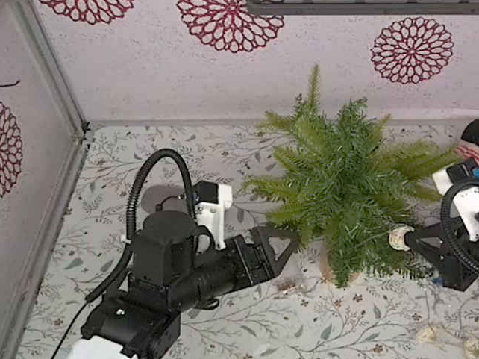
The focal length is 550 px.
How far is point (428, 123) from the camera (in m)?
1.26
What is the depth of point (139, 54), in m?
1.14
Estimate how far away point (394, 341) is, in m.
0.92
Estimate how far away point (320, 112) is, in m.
0.80
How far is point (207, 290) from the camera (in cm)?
66.1
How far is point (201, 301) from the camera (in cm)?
66.3
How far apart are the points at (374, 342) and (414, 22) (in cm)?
61.6
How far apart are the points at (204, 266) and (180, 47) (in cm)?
60.5
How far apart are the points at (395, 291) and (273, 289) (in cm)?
21.6
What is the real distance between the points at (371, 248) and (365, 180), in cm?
10.3
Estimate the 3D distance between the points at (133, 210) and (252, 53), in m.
0.63
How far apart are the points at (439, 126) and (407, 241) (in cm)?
57.6
